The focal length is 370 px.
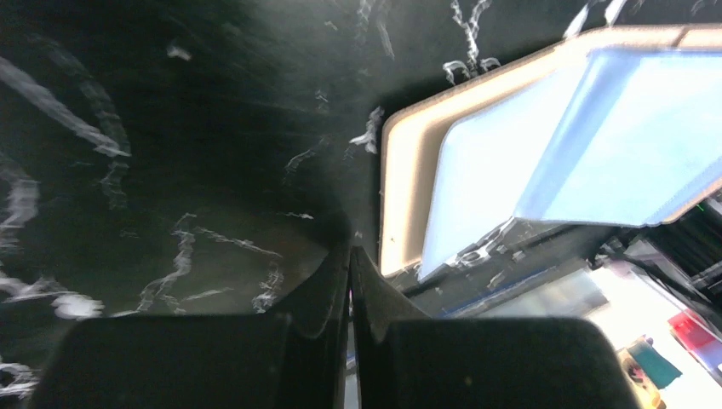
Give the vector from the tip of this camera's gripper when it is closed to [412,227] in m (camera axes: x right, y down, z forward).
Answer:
(0.026, -0.010, 0.003)

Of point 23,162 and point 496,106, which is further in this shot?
point 496,106

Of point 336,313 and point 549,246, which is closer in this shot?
point 336,313

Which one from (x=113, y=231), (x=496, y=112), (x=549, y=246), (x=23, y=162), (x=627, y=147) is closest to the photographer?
(x=23, y=162)

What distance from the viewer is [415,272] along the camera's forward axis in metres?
0.211

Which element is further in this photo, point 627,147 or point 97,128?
point 627,147

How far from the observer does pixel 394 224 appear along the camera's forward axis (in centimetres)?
14.6

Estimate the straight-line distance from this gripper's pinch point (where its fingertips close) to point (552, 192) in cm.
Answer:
10.2

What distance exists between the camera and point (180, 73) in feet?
0.233

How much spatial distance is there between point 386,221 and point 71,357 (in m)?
0.117

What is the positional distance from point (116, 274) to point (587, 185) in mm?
190

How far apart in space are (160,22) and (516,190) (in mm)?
151

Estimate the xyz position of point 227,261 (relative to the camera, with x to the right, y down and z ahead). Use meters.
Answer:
(-0.043, 0.018, 0.124)

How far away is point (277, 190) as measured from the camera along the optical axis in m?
0.108

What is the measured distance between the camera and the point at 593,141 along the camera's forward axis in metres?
0.145

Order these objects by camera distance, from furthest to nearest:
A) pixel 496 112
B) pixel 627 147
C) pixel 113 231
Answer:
1. pixel 627 147
2. pixel 496 112
3. pixel 113 231

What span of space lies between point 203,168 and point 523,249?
0.824ft

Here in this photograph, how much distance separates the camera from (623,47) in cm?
11.9

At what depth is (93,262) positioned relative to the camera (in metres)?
0.098

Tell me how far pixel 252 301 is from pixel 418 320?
0.432ft

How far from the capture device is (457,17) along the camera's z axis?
3.49 inches

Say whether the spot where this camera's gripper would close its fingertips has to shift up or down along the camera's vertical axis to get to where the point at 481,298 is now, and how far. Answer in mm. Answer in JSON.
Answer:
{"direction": "down", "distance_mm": 64}

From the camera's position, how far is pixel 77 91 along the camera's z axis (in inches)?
2.59

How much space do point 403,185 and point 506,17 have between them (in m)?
0.057

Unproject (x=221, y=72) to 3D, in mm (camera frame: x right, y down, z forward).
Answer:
(-27, -27, 74)

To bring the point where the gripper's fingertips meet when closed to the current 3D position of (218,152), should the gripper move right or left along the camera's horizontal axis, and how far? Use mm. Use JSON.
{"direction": "left", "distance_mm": 31}

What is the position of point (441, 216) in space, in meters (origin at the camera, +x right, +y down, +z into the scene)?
(0.036, 0.004, 0.153)
